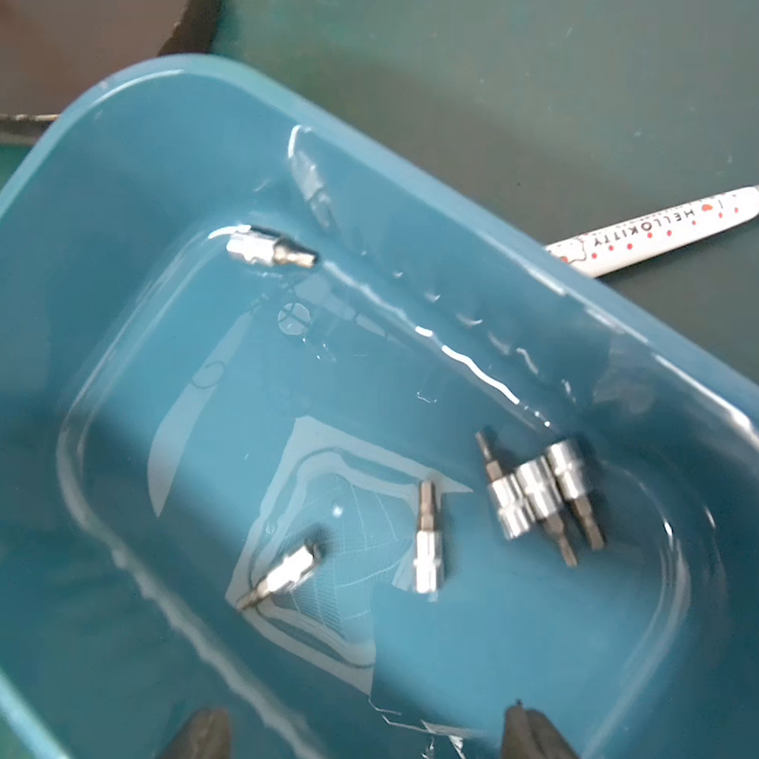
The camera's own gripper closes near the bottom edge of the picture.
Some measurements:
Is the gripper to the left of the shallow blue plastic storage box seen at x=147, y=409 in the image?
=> nope
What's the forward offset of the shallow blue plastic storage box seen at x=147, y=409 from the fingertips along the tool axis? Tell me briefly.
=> 13.0 cm or so.
